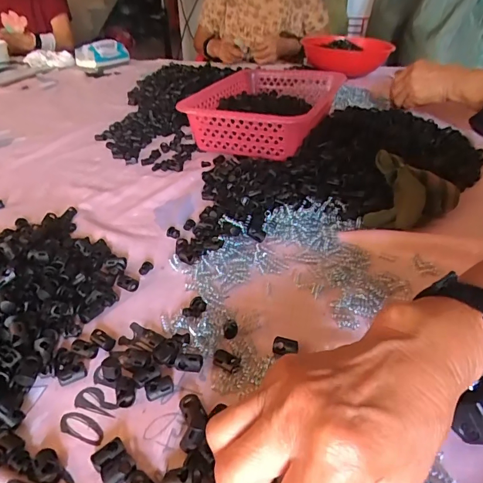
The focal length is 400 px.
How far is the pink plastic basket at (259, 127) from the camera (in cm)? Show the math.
Edge pixels: (175, 106), (328, 113)
Actual size: about 27.6 cm
Size in pixels = sqrt((328 - 175)^2 + (113 - 106)^2) = 153 px
Depth = focal length * actual size / size in pixels = 400 * 27.6 / 153 = 72.2 cm
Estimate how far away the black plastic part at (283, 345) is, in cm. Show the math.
Edge pixels: (272, 346), (298, 346)
Actual size: about 2.1 cm
Size in pixels = 298 - 272 = 26 px
Depth = focal length * actual size / size in pixels = 400 * 2.1 / 26 = 32.3 cm
